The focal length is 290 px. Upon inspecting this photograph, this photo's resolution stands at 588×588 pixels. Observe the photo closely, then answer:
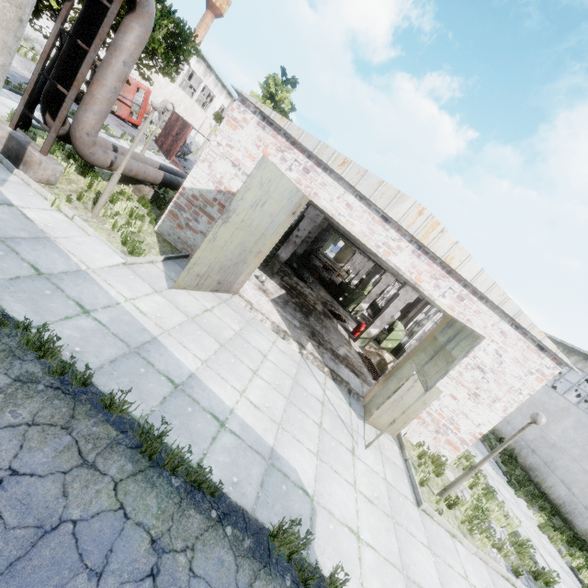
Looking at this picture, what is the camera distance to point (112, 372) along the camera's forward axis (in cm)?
439

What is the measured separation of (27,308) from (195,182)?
20.9ft

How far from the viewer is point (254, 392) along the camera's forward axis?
6.30 m

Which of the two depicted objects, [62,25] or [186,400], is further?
[62,25]

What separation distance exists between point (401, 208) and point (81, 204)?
882 cm

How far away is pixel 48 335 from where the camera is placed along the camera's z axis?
3807 millimetres

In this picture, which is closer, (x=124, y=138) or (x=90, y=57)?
(x=90, y=57)

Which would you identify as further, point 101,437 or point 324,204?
point 324,204

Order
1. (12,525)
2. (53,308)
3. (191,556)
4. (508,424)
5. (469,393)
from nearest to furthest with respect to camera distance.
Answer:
(12,525) → (191,556) → (53,308) → (469,393) → (508,424)

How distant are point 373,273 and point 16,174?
77.2 ft

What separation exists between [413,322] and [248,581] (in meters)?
18.5

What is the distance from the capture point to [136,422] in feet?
12.4

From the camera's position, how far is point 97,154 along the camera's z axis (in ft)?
27.3

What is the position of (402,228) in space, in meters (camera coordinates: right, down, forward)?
(3.20, -1.93, 8.65)

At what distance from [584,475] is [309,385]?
17.2 meters

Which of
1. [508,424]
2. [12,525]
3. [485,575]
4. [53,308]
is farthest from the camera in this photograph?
[508,424]

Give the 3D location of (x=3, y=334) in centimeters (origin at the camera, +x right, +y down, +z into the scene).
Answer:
(-373, 52, 377)

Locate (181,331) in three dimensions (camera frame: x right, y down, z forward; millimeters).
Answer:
(-2430, 803, 6348)

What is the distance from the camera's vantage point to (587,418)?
16.7 m

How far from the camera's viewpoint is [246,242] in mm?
8148

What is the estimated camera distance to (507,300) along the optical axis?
8.42 m

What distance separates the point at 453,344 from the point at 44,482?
7.81 m

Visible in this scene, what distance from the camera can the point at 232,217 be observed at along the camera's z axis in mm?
7051
